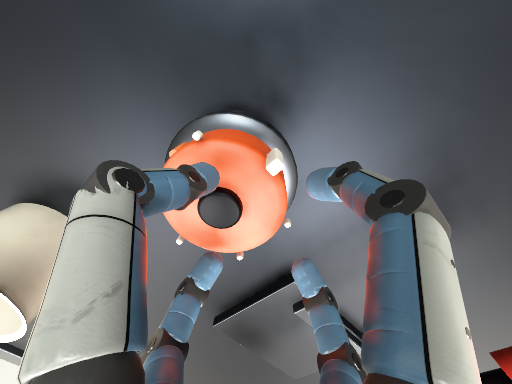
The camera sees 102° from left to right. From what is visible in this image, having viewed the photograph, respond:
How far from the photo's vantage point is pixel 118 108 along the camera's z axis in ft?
0.58

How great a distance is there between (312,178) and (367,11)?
125mm

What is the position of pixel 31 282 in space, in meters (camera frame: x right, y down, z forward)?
(-0.203, 0.082, 0.188)

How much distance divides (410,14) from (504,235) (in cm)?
23.5

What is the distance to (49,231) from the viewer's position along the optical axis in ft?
0.70

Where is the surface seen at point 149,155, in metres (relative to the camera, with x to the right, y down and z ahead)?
(-0.100, -0.034, 0.195)

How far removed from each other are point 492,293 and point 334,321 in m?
0.28

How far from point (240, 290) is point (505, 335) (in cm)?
37.0

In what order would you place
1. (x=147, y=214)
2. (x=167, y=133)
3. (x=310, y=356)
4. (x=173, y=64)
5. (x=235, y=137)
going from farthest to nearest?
(x=310, y=356) → (x=167, y=133) → (x=173, y=64) → (x=235, y=137) → (x=147, y=214)

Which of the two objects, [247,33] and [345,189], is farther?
[247,33]

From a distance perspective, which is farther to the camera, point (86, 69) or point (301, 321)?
point (301, 321)

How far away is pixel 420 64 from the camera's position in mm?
151

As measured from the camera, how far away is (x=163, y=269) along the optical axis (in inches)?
10.40

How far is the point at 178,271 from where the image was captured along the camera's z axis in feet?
0.87

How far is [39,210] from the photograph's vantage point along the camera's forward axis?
0.729 feet

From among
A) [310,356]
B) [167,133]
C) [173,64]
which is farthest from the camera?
[310,356]

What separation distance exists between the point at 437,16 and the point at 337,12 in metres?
0.07

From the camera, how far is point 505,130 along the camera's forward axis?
16.8 cm

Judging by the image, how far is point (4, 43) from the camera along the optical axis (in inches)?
6.30

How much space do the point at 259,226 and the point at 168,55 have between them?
0.481ft

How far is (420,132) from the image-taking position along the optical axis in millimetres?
173

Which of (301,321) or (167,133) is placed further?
(301,321)

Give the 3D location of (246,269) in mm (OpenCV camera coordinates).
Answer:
(-12, 96, 256)
